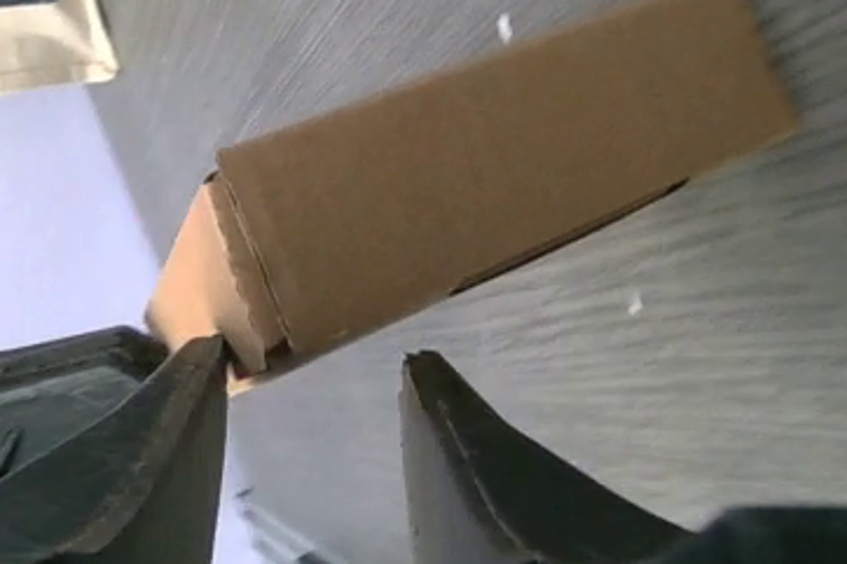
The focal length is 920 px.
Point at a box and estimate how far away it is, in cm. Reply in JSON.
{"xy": [490, 179], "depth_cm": 11.3}
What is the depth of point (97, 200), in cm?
78.0
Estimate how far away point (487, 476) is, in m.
0.092
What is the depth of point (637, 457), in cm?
20.1
